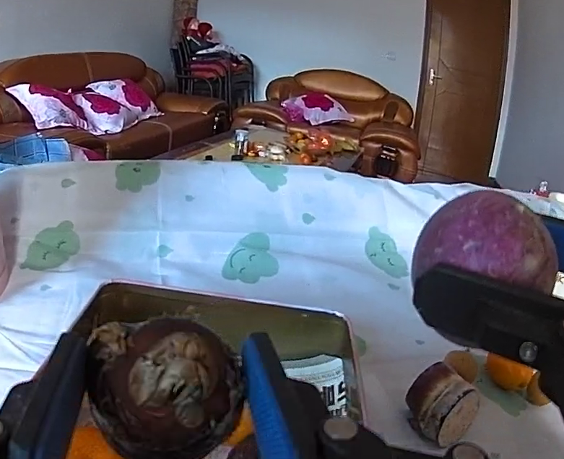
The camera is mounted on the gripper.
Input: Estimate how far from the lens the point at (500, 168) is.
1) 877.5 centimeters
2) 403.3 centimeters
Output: 2) 403.3 centimeters
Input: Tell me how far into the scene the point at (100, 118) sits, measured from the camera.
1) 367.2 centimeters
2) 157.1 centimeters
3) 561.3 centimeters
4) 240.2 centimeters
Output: 4) 240.2 centimeters
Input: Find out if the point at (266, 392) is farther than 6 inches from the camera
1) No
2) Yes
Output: 1) No
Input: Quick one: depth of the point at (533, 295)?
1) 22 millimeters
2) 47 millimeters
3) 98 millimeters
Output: 3) 98 millimeters
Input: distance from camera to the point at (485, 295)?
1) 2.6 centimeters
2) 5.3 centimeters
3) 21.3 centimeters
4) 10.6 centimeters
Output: 4) 10.6 centimeters
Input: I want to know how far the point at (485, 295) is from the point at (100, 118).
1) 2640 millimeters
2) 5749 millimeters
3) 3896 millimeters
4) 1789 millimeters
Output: 1) 2640 millimeters
